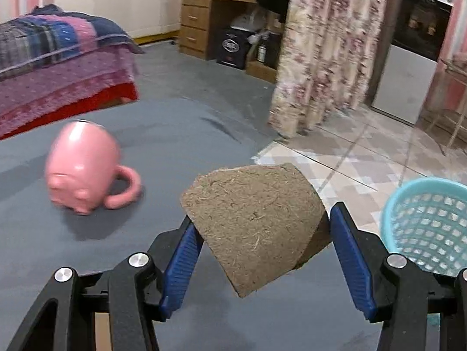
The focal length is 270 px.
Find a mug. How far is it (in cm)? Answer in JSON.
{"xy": [86, 166], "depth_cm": 20.8}
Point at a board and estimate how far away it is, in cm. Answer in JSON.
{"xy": [256, 223], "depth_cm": 10.7}
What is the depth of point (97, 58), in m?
0.946
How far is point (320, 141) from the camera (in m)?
1.364
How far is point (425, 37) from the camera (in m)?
1.452
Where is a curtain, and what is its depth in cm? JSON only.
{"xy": [328, 39], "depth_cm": 108.8}
